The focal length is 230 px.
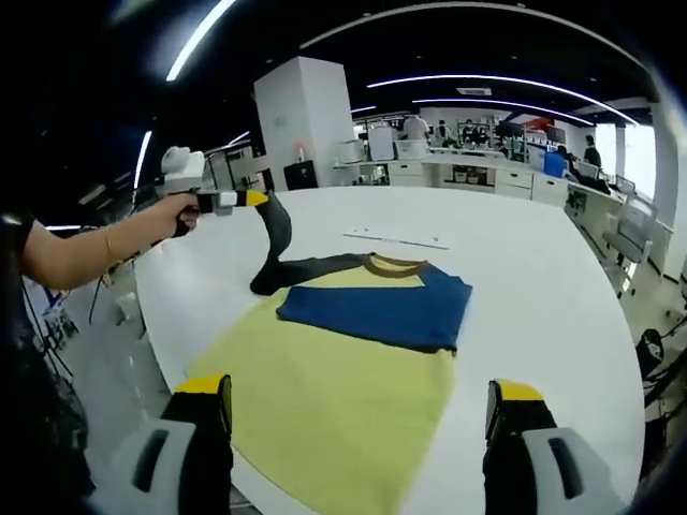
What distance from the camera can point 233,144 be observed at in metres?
4.55

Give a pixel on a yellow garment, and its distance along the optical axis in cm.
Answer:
[333, 413], 22.0 cm

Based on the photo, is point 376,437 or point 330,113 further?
point 330,113

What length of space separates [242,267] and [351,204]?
0.52 metres

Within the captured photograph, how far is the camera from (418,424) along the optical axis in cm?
19.5

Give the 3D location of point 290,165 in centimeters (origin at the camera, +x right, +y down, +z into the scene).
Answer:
(-81.8, -137.0, 255.1)

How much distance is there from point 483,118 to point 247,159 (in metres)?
6.31

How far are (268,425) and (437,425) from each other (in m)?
0.19

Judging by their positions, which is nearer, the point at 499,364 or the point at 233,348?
the point at 499,364

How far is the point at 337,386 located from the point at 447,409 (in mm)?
132

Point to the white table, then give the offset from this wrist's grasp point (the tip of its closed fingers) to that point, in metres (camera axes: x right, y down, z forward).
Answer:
(537, 279), offset (0.351, -0.045, 0.218)

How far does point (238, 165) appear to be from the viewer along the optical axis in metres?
4.94

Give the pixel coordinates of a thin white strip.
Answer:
(399, 238)

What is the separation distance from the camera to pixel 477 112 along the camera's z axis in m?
4.18

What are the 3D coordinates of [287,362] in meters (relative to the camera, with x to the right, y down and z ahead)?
(-0.095, 0.123, 0.291)

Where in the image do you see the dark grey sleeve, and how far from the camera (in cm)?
(277,241), 39.9 cm

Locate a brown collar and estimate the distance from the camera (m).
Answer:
(393,263), 0.468 m

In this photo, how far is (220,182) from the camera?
483.9 centimetres

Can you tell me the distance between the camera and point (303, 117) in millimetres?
2229

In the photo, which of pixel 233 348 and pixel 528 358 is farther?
pixel 233 348

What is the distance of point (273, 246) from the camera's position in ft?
1.33

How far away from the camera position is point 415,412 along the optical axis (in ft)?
0.68
